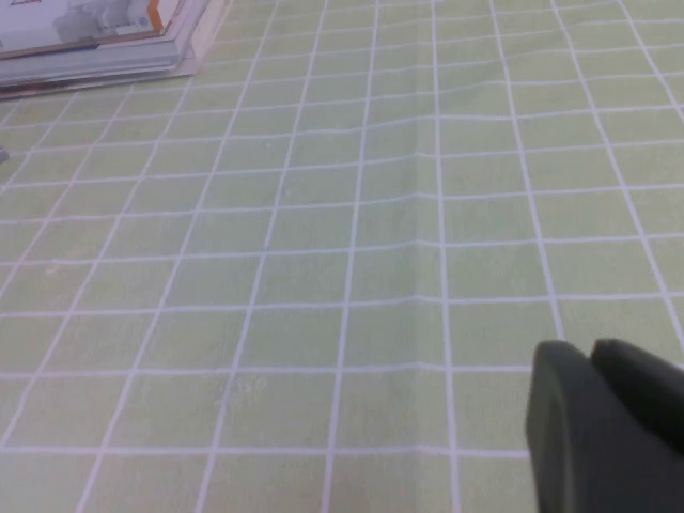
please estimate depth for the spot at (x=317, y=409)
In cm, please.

About 26.7 centimeters from the camera.

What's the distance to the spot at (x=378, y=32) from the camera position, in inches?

20.7 inches or so.

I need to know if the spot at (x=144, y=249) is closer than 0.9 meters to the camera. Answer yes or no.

yes

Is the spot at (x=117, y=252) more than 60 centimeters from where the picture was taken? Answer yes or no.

no

